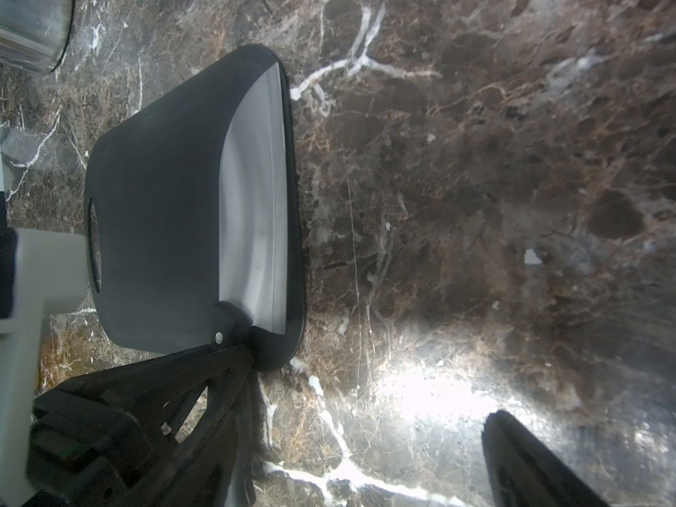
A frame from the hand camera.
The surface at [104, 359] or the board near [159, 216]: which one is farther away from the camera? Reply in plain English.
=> Of the surface at [104, 359] and the board near [159, 216], the camera is farther from the surface at [104, 359].
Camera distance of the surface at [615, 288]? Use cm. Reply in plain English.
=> Relative to the camera, the surface at [615, 288] sits at a depth of 10.0 centimetres.
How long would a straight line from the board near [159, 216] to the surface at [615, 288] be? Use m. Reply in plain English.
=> Measured point to point, the board near [159, 216] and the surface at [615, 288] are 0.278 metres apart.
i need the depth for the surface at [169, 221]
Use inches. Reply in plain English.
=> From the viewpoint of this photo, the surface at [169, 221] is 9.1 inches away.
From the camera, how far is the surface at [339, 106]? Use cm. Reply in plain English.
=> In camera coordinates, the surface at [339, 106] has a depth of 15.3 centimetres.
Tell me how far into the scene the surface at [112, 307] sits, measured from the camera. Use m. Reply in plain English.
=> Looking through the camera, the surface at [112, 307] is about 0.295 metres away.
